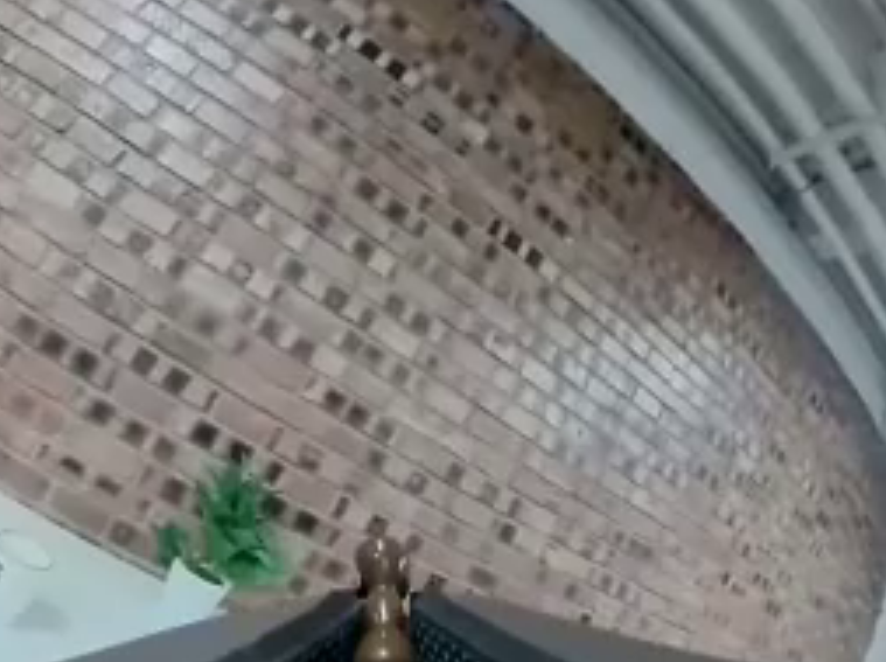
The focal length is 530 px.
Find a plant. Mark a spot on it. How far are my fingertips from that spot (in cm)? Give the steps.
Where the fingertips would meet: pixel (412, 593), depth ≈ 11.0 cm
Plant: pixel (232, 551), depth ≈ 83.0 cm
Forward = object depth − fingertip depth = 83.0 − 11.0 = 72.0 cm
Right of the fingertips ≈ -24.6 cm
Down from the fingertips ≈ 28.1 cm
Straight-line distance = √(forward² + right² + down²) = √(72.0² + (-24.6)² + 28.1²) = 81.1 cm
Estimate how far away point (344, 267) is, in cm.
108.4
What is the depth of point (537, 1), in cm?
130.1
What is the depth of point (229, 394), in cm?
99.3
